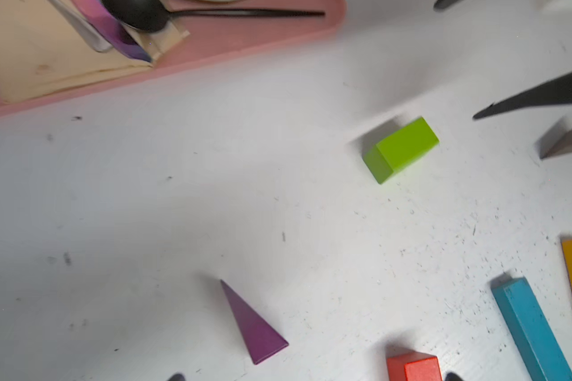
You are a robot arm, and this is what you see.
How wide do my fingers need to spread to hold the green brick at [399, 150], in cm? Best guess: 2.9 cm.
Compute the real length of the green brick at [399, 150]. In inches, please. Around 2.6 in long.
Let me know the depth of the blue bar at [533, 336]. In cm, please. Somewhere near 26.4 cm.
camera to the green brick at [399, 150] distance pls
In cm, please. Its depth is about 26.9 cm.
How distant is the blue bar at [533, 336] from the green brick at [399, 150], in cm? Best guess: 19.3 cm.
